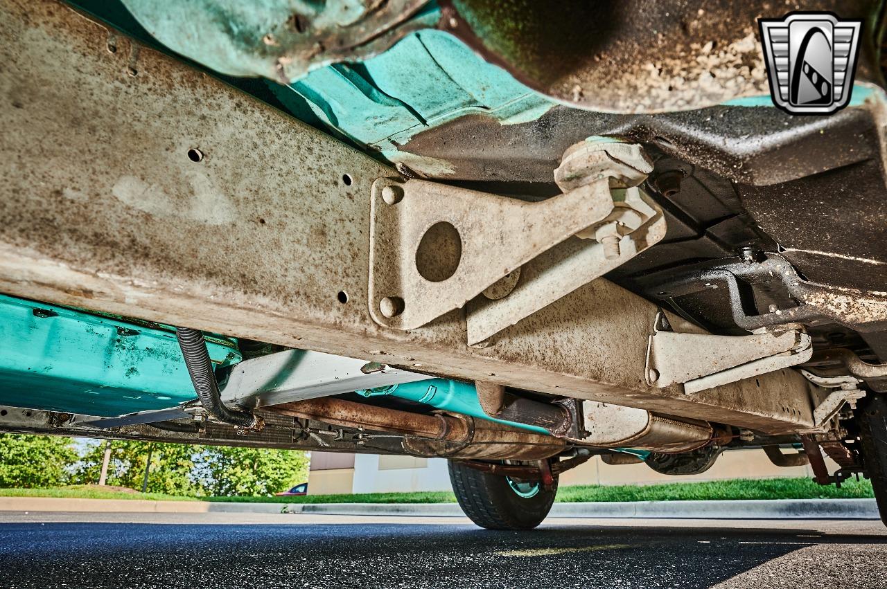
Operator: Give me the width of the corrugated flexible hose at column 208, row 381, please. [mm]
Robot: 38
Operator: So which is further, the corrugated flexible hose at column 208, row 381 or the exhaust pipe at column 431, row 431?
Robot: exhaust pipe
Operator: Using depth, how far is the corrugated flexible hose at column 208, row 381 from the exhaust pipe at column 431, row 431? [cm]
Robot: 62.8
